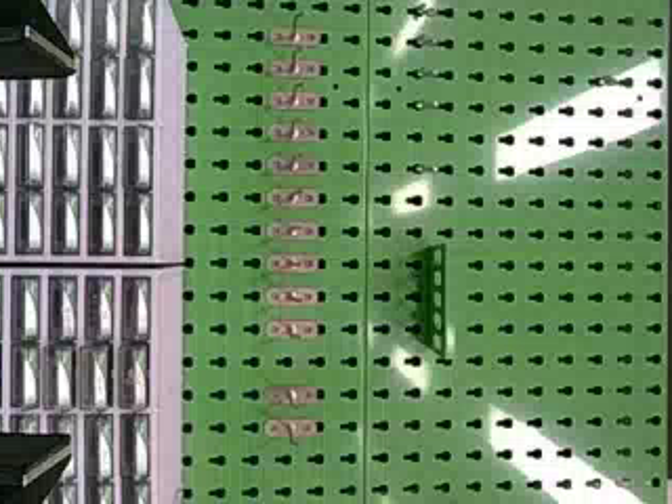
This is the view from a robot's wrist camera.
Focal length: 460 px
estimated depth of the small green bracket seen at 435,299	675 millimetres
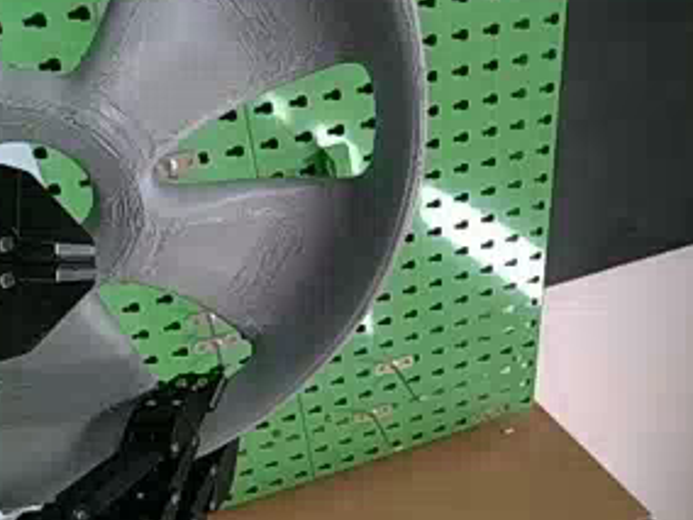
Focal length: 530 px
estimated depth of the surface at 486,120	835 millimetres
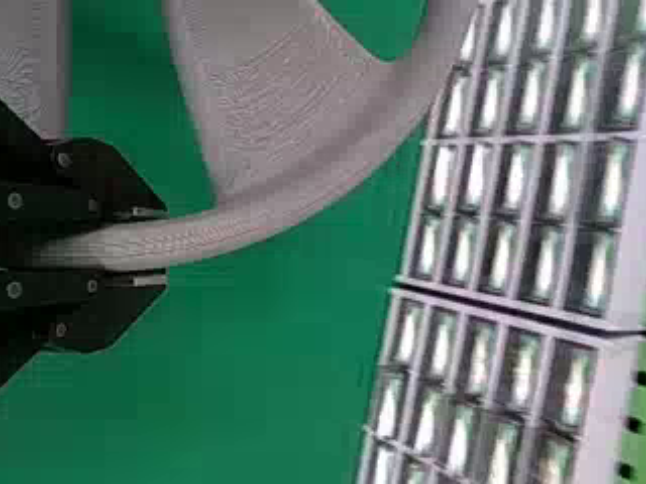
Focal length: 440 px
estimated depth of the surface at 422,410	443 millimetres
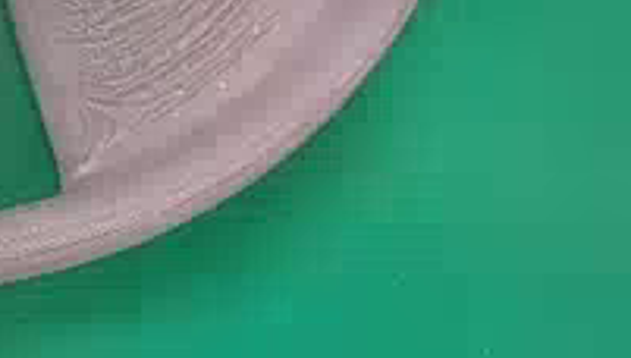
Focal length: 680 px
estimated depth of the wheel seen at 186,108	159 millimetres
